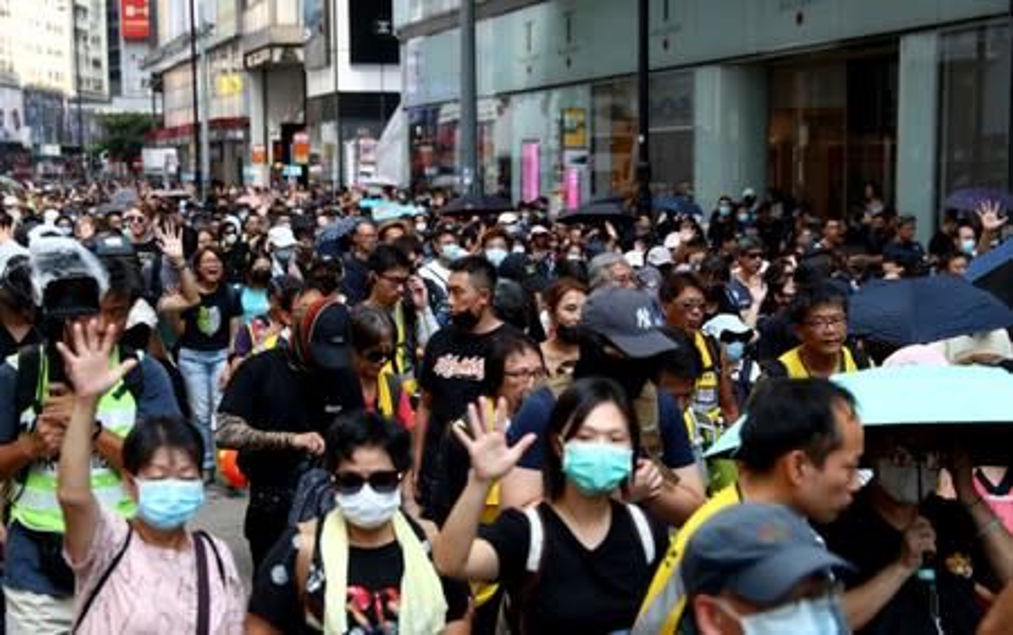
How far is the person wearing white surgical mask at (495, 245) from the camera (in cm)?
1478.9
